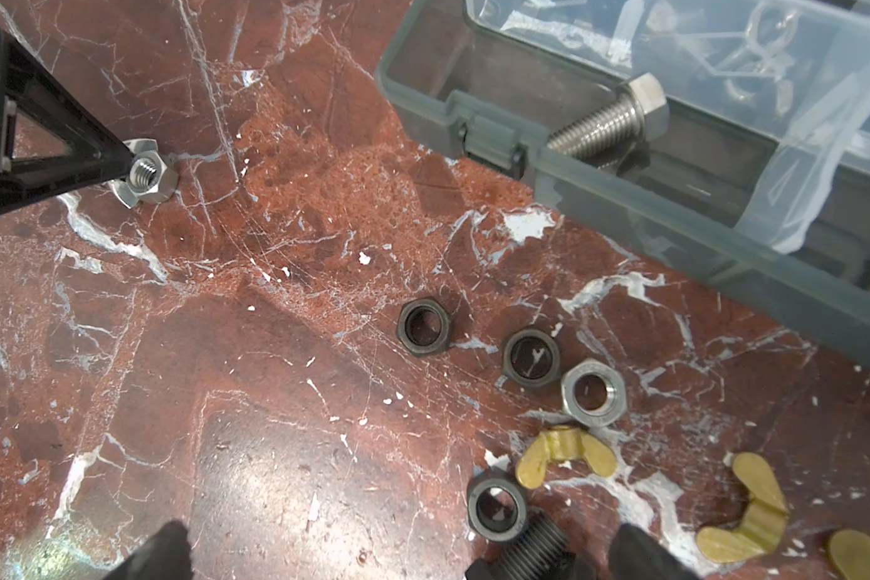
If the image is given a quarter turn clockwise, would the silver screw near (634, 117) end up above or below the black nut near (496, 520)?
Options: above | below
below
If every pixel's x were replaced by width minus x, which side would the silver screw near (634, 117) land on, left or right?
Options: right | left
left
